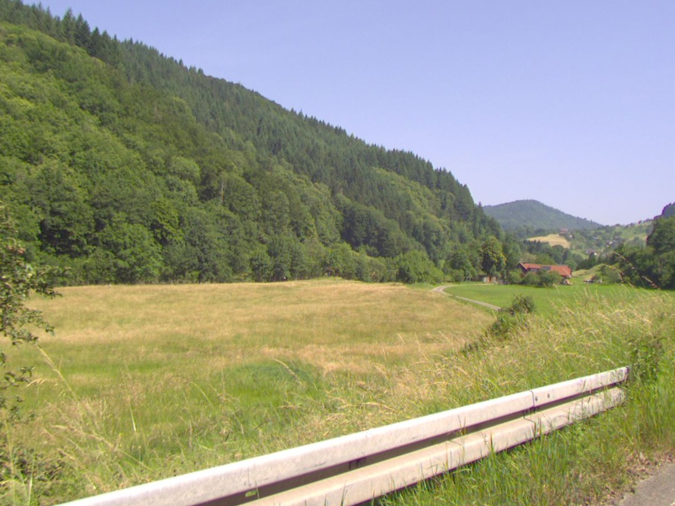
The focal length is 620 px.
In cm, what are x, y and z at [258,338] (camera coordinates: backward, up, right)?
(-5550, -752, -720)

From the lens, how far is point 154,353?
4446cm

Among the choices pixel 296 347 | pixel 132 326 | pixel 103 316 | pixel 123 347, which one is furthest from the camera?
pixel 103 316

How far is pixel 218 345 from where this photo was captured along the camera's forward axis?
49.7m

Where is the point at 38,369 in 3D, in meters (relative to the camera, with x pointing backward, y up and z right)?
(-36.69, -7.04, -18.68)

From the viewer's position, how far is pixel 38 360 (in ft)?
128

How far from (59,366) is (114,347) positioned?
297 inches

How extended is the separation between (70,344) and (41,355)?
3.81 m

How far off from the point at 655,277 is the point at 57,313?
2737 inches

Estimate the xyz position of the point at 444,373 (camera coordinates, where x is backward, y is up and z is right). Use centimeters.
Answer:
(-4343, -797, 721)

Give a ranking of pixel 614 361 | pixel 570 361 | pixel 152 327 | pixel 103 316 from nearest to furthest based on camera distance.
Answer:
pixel 614 361 → pixel 570 361 → pixel 152 327 → pixel 103 316

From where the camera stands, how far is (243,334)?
185 ft

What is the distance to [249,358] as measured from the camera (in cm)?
4668

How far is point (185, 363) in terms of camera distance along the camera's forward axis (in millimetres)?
43299

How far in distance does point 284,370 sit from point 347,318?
3385 centimetres

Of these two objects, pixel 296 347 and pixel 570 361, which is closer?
pixel 570 361

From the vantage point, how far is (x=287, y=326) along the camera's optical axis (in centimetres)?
6330

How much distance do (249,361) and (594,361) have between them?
40037 millimetres

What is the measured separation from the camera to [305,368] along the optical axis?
44035 millimetres

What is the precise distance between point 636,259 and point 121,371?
120ft

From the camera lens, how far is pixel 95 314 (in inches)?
2740

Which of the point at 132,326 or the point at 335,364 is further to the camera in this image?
the point at 132,326

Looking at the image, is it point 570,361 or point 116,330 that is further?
point 116,330
